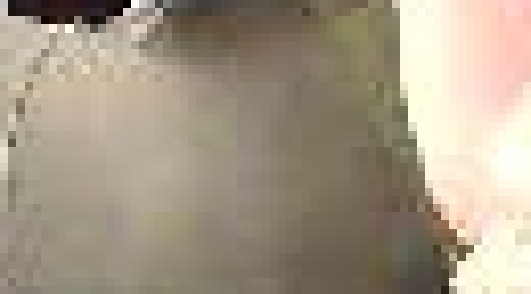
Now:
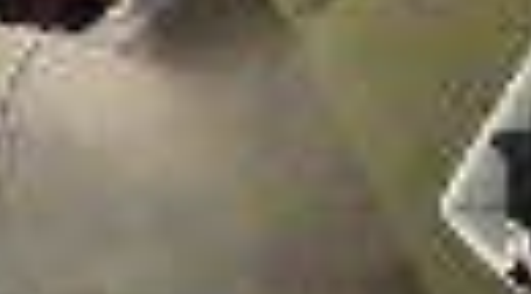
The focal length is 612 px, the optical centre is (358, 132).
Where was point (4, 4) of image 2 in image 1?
[21, 0]
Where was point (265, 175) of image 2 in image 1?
[289, 172]
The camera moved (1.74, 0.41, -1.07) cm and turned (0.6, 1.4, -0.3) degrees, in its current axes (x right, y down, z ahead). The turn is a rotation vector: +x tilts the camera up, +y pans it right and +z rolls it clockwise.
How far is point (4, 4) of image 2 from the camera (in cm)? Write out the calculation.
In image 1: (21, 0)
Lens distortion: too large to triangulate
Depth: about 105.4 cm
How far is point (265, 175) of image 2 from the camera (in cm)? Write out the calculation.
In image 1: (289, 172)
Lens distortion: small
Corrected for the turn = (289, 172) rotated by (-0.6, -1.4, 0.3) degrees = (274, 178)
Shift in x = 274 - 265 = 9 px, too small to triangulate
Depth: about 109.8 cm
